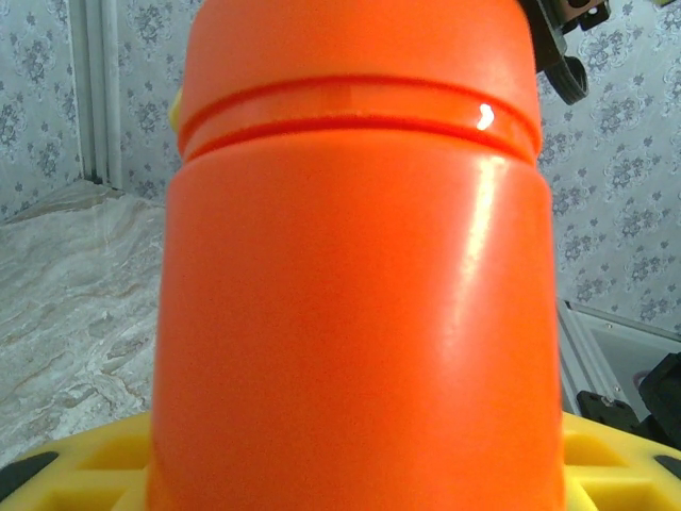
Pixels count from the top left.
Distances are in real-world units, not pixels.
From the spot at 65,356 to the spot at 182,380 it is 408 millimeters.
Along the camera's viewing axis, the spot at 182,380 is 53 millimeters out.
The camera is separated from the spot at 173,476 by 52 millimeters.
